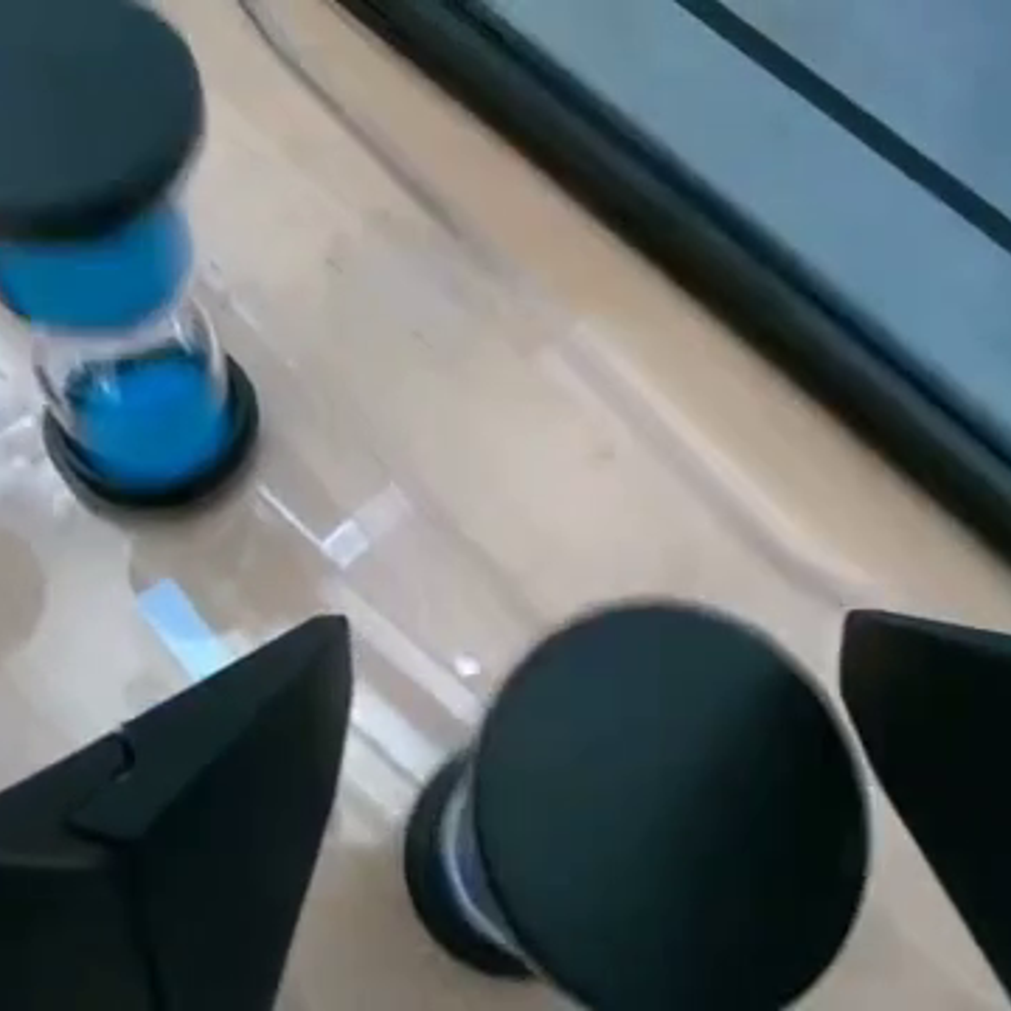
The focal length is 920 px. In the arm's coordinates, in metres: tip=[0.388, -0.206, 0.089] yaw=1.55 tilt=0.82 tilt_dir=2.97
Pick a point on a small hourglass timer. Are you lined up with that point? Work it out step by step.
Small hourglass timer: at (23, 99)
Going straight down, the gripper lands at: (610, 656)
Gap right in the image: about -0.081 m
Gap up in the image: about 0.072 m
Image right, in the arm's axes = (cos(yaw), sin(yaw)) = (cos(1.55), sin(1.55)) = (0.021, 1.000)
Image up, in the arm's axes = (-sin(yaw), cos(yaw)) = (-1.000, 0.021)
Move = gap right * image right + gap up * image up = -0.081 * (0.021, 1.000) + 0.072 * (-1.000, 0.021) = (-0.074, -0.079) m
Target = tip + move = (0.388, -0.206) + (-0.074, -0.079) = (0.314, -0.285) m
Distance to move = sqrt((-0.074)^2 + (-0.079)^2) = 0.108 m
Lined up (within 0.02 m)? 0.108 >= 0.02, so no
